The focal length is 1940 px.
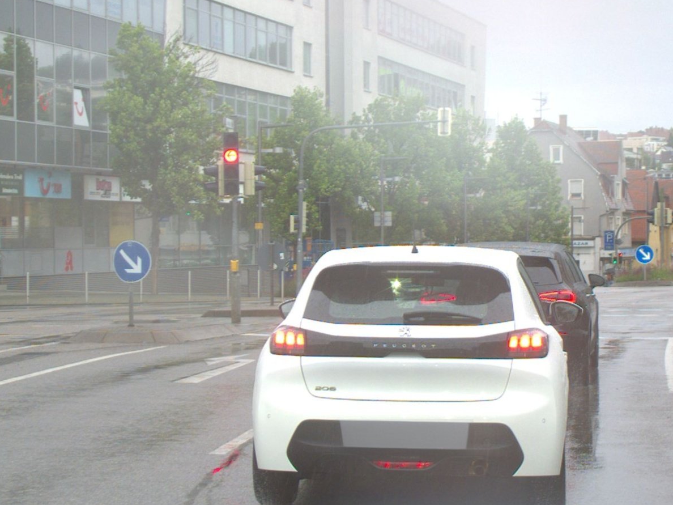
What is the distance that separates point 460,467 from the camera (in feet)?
32.0

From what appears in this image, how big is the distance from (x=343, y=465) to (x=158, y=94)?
5928 cm

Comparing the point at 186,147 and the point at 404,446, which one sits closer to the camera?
the point at 404,446

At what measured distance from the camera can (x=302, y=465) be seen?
9.93 m

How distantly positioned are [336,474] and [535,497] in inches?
39.9

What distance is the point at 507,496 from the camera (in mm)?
9844

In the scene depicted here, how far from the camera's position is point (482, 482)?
10.0 m

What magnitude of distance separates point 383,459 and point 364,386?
0.39 m

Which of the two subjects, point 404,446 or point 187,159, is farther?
point 187,159

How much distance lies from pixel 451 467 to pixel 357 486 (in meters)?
0.54

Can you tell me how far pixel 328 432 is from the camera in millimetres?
9937

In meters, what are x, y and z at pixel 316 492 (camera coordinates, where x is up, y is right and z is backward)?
(-1.23, -0.10, -10.03)

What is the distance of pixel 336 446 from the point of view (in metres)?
9.87

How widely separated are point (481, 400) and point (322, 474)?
90cm

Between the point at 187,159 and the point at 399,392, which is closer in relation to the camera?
the point at 399,392

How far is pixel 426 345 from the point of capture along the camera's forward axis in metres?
9.86

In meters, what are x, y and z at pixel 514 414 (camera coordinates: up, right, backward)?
(-0.81, 0.90, -9.86)

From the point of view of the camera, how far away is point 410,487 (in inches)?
388

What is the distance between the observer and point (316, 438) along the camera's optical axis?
9.94 meters

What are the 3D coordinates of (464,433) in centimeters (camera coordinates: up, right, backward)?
(-91, 64, -977)

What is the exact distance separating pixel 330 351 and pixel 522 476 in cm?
116
